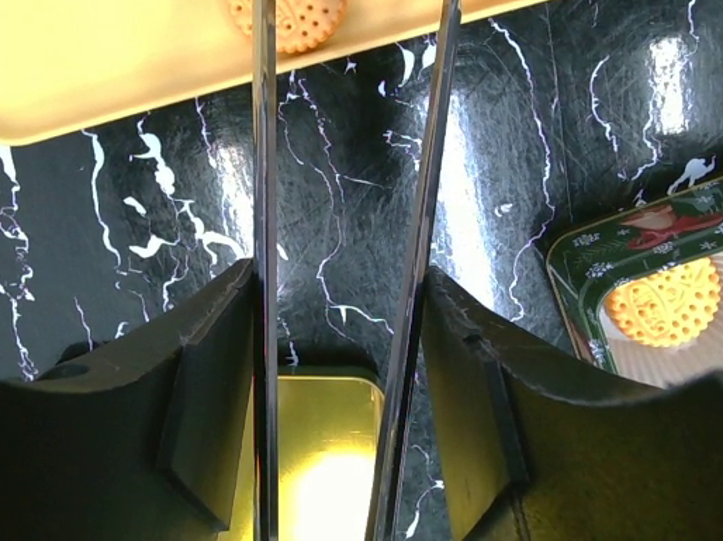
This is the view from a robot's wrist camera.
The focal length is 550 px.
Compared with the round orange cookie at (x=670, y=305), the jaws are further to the left in the image.
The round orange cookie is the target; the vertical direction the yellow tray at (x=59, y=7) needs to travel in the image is down.
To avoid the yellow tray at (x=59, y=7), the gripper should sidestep right.
